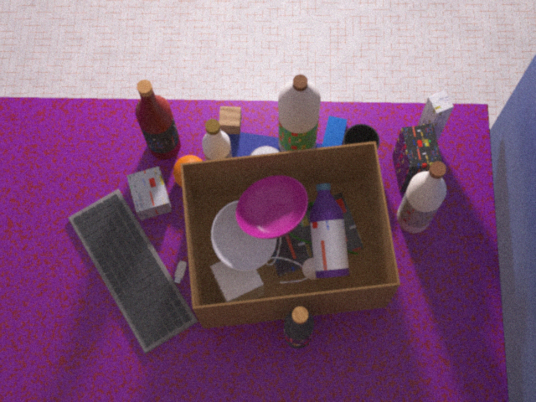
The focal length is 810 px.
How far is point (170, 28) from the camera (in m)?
2.770
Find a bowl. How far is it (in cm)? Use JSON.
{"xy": [271, 207], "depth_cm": 168.5}
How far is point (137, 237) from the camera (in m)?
1.810
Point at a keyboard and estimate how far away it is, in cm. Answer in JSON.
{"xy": [132, 271], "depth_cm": 178.8}
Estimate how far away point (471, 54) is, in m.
2.722
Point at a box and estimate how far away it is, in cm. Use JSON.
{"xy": [436, 111], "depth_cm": 168.9}
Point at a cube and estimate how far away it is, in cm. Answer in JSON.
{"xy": [230, 120], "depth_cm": 186.4}
